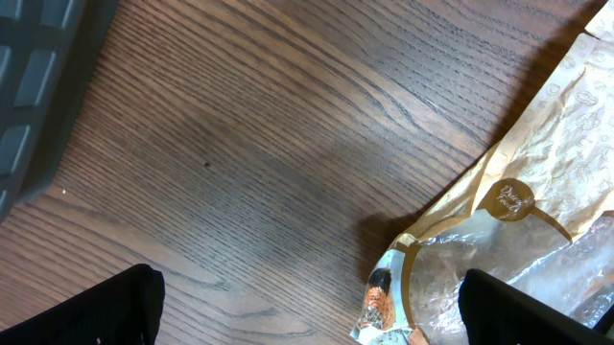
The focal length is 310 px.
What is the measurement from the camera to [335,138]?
184 millimetres

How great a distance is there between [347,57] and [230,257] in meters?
0.145

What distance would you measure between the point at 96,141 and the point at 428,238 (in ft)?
0.680

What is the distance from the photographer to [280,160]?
0.620ft

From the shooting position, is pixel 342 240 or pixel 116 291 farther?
pixel 342 240

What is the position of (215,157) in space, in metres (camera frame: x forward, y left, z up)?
(0.191, 0.057, 0.010)

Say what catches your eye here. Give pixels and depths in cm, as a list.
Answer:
- brown snack bag (518, 200): 16.1 cm

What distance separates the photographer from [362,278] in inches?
8.01

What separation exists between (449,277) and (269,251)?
108 mm

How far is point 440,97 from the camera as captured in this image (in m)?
0.175

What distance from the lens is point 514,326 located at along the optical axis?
7.2cm

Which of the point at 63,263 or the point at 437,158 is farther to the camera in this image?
the point at 63,263

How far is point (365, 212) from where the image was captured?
193mm

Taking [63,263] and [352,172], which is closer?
[352,172]

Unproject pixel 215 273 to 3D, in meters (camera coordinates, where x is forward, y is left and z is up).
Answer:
(0.210, 0.063, -0.068)

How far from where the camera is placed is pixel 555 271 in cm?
16.5

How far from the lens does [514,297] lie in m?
0.073
